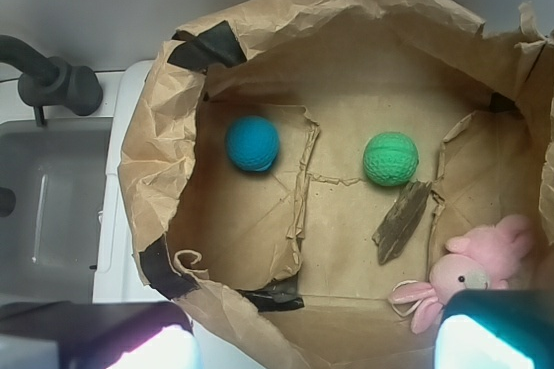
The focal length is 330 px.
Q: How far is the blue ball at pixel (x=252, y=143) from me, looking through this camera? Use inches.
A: Maybe 9.5 inches.
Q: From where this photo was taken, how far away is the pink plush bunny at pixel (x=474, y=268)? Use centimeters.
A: The camera is 22.1 centimeters from the pink plush bunny at pixel (x=474, y=268).
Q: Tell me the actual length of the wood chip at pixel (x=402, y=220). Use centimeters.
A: Best guess, 6.9 centimeters.
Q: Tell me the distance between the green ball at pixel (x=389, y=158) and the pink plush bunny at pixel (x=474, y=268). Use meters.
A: Close to 0.096 meters.
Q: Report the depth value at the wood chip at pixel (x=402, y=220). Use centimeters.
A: About 25.1 centimeters from the camera.
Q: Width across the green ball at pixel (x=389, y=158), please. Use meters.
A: About 0.039 meters, judging by the image.
